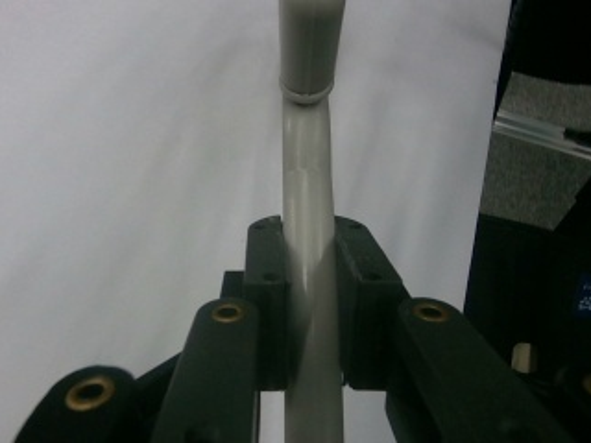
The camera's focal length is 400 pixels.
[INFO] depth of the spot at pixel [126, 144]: 258 millimetres.
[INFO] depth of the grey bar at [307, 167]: 113 millimetres.
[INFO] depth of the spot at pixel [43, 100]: 270 millimetres.
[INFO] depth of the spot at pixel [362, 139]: 279 millimetres.
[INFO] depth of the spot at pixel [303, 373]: 86 millimetres.
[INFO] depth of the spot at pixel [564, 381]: 59 millimetres.
